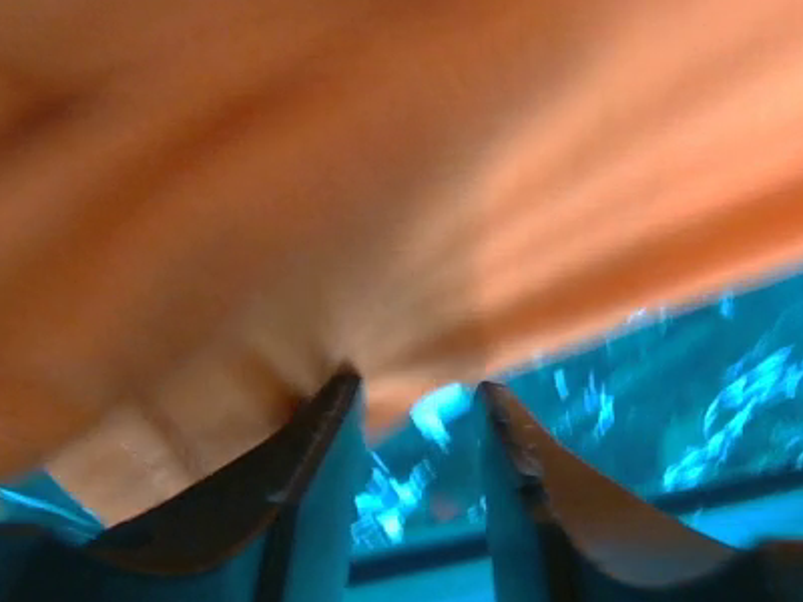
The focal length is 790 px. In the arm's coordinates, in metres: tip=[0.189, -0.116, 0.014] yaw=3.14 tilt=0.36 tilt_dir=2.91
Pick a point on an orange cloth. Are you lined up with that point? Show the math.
Orange cloth: at (191, 103)
Going straight down, the gripper lands at: (398, 351)
Offset right in the picture ≈ -0.024 m
Offset up in the picture ≈ 0.066 m
Picture right, in the arm's axes = (cos(yaw), sin(yaw)) = (cos(3.14), sin(3.14)) = (-1.000, 0.002)
Picture up, in the arm's axes = (-sin(yaw), cos(yaw)) = (-0.002, -1.000)
Move = offset right × picture right + offset up × picture up = -0.024 × (-1.000, 0.002) + 0.066 × (-0.002, -1.000) = (0.024, -0.066) m
New position = tip + move = (0.189, -0.116) + (0.024, -0.066) = (0.213, -0.182) m
Distance to move = √(0.024² + (-0.066)²) = 0.070 m
Lined up (within 0.02 m)? 0.070 ≥ 0.02, so no
